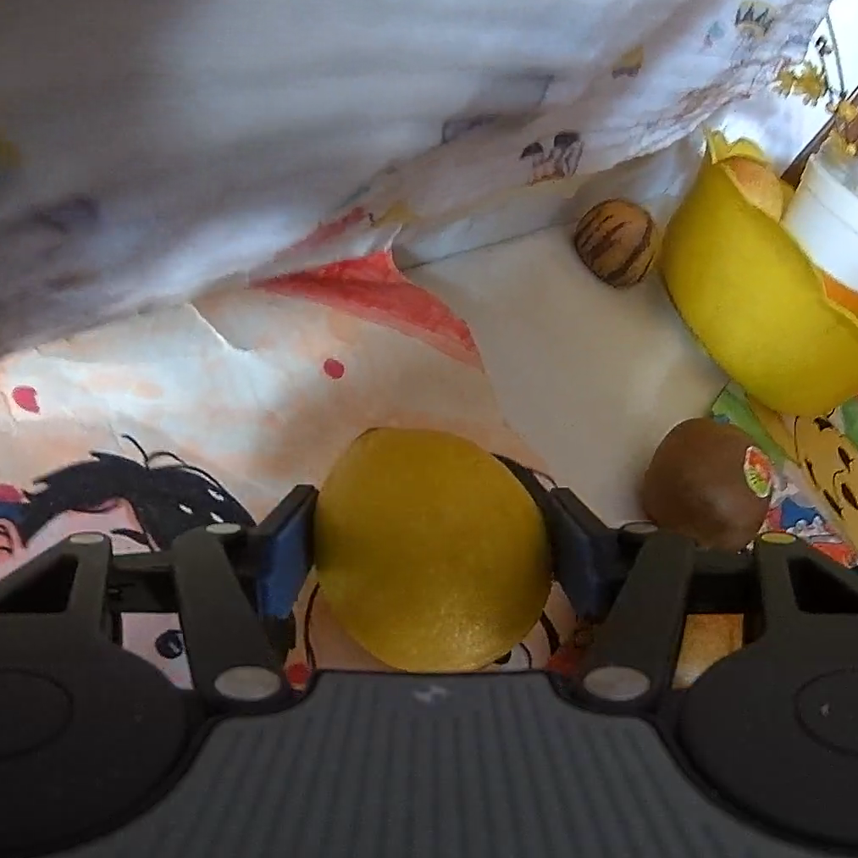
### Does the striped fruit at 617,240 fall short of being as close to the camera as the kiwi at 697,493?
yes

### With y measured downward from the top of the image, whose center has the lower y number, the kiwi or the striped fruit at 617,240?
the striped fruit

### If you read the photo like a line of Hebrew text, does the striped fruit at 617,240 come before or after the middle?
before

